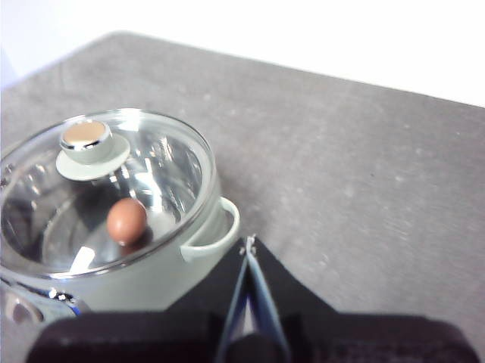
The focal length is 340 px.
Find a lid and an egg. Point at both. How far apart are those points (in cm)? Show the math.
Lid: at (54, 213), depth ≈ 42.2 cm
Egg: at (126, 215), depth ≈ 38.6 cm
Gap in the image plane ≈ 10.1 cm
Depth gap = 42.2 − 38.6 = 3.6 cm
Distance = √(gap in the image plane² + depth gap²) = √(10.1² + 3.6²) = 10.7 cm
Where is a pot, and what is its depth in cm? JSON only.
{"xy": [129, 274], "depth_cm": 29.8}
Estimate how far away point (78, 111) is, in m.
0.69
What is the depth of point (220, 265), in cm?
10.3
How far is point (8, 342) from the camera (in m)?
0.37
